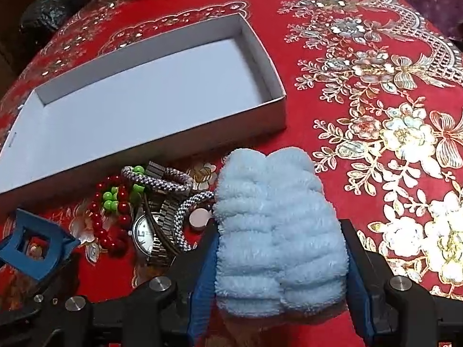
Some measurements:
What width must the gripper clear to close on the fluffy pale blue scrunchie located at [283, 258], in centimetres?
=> Roughly 4.4 centimetres.
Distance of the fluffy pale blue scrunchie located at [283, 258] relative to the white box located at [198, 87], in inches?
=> Roughly 10.2 inches.
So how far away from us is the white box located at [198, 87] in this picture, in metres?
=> Roughly 0.313 metres.
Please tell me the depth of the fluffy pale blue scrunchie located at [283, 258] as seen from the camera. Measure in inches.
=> Roughly 3.7 inches.
